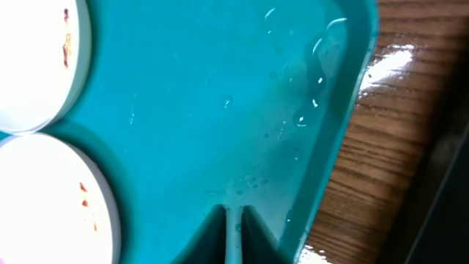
What is the forward (approach-axis) distance from the jaw tips to the white plate at (x=61, y=228)? Use a full sentence.

To be level with the white plate at (x=61, y=228), the gripper must still advance 106 mm.

How far away from the fingertips is the turquoise tray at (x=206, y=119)? Use a full sentence.

Measured at the fingertips, my distance to the turquoise tray is 104 mm.

Q: lateral offset of the white plate at (x=61, y=228) from the end effector's fingertips. Use a full sentence.

Measured left/right from the fingertips, the white plate at (x=61, y=228) sits 177 mm left.

